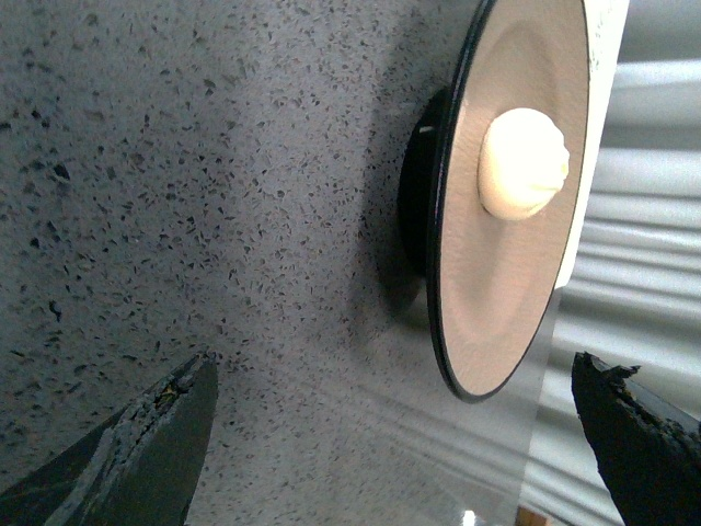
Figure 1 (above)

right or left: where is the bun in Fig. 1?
Right
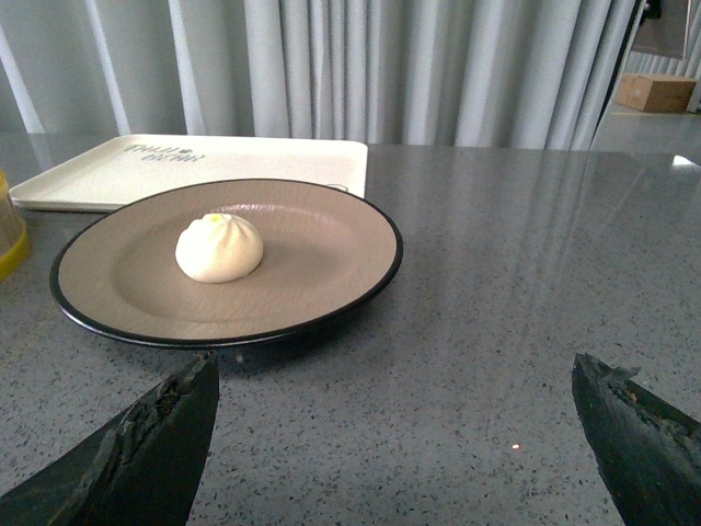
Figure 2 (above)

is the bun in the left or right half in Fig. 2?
Left
